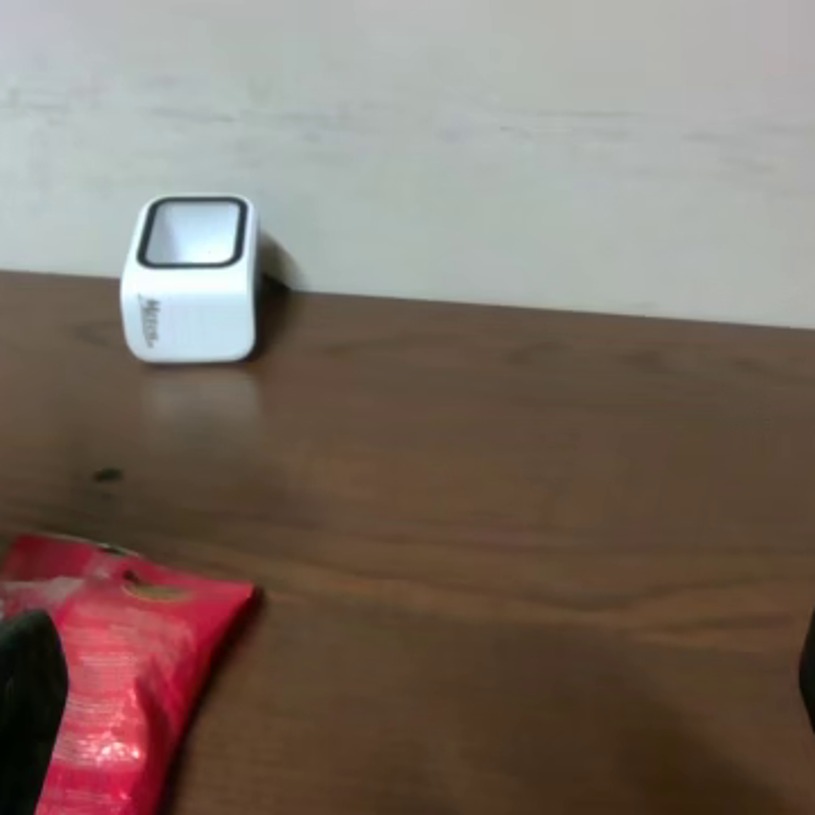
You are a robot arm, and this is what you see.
Pushing a blind up over this picture from the bottom, which disappears first: the white barcode scanner or the red packet at (143, 614)?
The red packet
If the camera focused exactly on the white barcode scanner, would the red packet at (143, 614) be blurred because it lies in front of the focus or behind the focus?
In front of the focus
Poking the white barcode scanner so it moves away from the image's vertical centre line: left or right side?
Right
If the camera's view of one object were obstructed by the other after lining them up, which would be getting obstructed, the red packet at (143, 614) or the white barcode scanner?
The white barcode scanner
Which side of centre, right or left, is the only one the white barcode scanner is absent from?
Right
